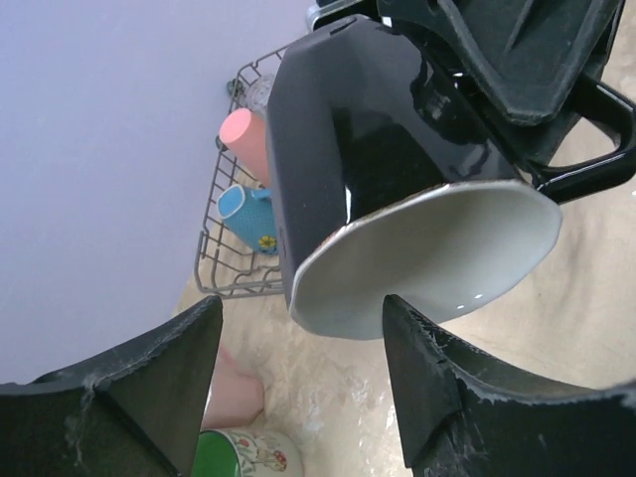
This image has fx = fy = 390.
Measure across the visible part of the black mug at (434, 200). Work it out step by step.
Physical size ~ 9.8 cm
Edges: (268, 156), (557, 234)
Size in the image = sqrt((557 - 268)**2 + (234 - 156)**2) = 299 px
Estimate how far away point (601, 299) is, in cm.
36.7
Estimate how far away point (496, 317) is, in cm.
40.9
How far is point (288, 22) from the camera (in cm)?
78.0
